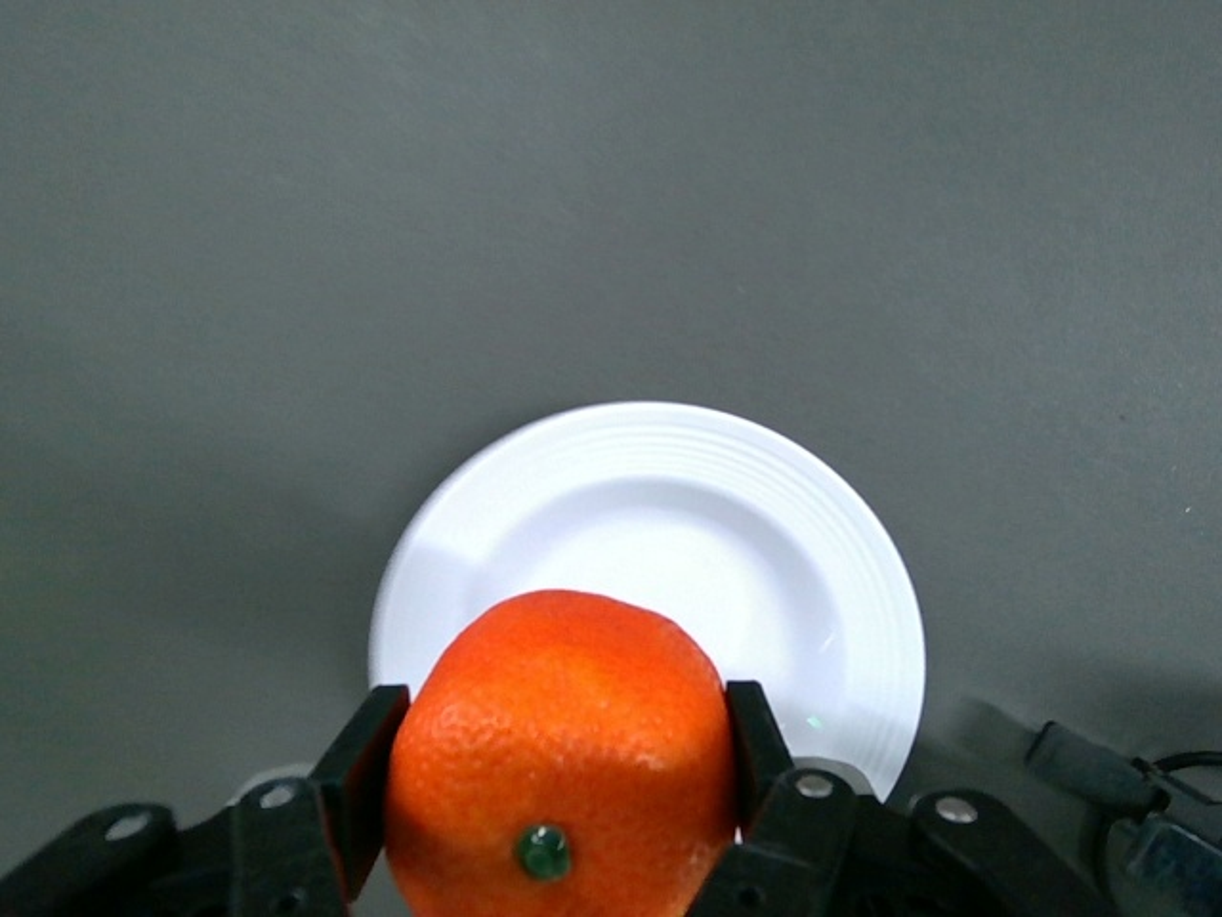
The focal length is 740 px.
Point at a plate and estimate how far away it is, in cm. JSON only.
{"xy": [680, 511], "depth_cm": 30.2}
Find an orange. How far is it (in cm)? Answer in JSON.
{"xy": [569, 717], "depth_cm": 12.0}
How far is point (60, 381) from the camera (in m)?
0.322
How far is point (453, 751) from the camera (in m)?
0.119
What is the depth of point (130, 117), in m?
0.307
